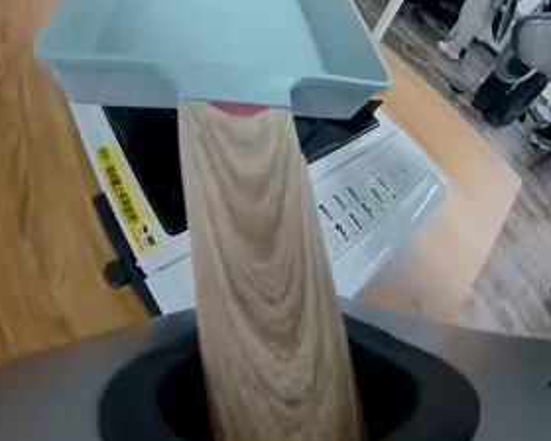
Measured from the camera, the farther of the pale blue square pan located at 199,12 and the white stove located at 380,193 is the white stove.
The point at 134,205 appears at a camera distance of 0.166m.
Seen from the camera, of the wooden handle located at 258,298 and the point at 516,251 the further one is the point at 516,251.
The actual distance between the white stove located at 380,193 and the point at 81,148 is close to 0.270m.
